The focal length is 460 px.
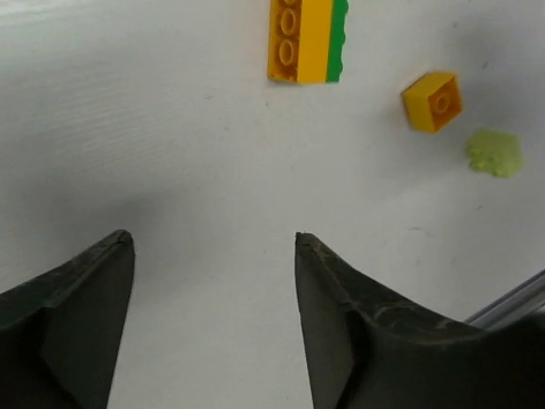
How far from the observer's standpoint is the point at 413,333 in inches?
2.78

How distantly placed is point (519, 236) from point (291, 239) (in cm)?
29.8

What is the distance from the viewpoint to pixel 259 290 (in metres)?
0.322

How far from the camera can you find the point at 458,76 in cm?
36.1

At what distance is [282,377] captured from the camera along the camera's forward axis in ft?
1.207

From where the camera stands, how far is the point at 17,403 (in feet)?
0.218

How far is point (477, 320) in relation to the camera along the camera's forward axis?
504mm

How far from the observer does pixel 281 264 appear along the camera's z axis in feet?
1.066

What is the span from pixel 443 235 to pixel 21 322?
0.401 metres

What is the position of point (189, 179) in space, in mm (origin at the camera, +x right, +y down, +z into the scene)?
(-49, -15, 264)

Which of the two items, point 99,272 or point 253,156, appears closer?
point 99,272

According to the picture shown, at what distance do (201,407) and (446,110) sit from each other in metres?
0.280

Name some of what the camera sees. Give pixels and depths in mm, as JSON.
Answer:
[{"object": "small orange brick", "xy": [433, 101], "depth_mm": 326}]

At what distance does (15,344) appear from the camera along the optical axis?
65 mm

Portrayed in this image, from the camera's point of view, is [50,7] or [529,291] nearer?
[50,7]

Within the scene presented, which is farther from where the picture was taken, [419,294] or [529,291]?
[529,291]

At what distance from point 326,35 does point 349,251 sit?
0.570ft

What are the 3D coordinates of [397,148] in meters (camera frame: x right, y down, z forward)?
(0.094, -0.042, 0.350)
